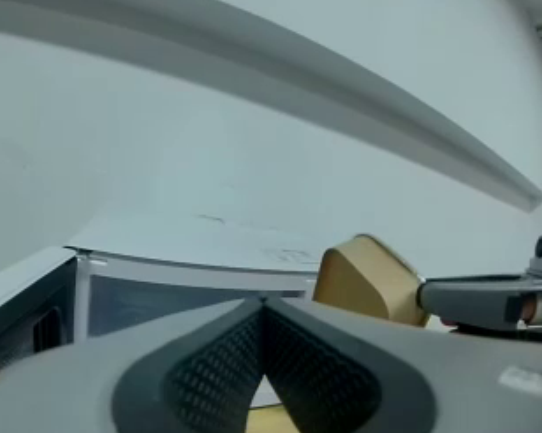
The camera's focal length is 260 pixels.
Which is closest to the camera between the spot at (470, 50) and the spot at (424, 39)? Answer: spot at (424, 39)
Work out how far the spot at (388, 212) is from the camera's viewpoint. I need it in mm. Digits only. Answer: 1005
Please estimate how far the spot at (388, 212) lies from the spot at (461, 317). I need it in mm. Digits only. Answer: 884
Report the point-to-point distance between the spot at (424, 39) and the spot at (481, 120). I need it in mm. Digits only. Answer: 512
Which one is less deep in the scene, the spot at (461, 317) or the spot at (307, 71)? Answer: spot at (461, 317)
So how far is the spot at (307, 71) from the spot at (173, 263) in mm? Digits only. Answer: 732
How far into the scene is the spot at (173, 263), counting from the camera in mm? Digits only. Answer: 300
Where along the depth axis is the spot at (481, 120), counting from the camera in mm? Digits only. Answer: 1015
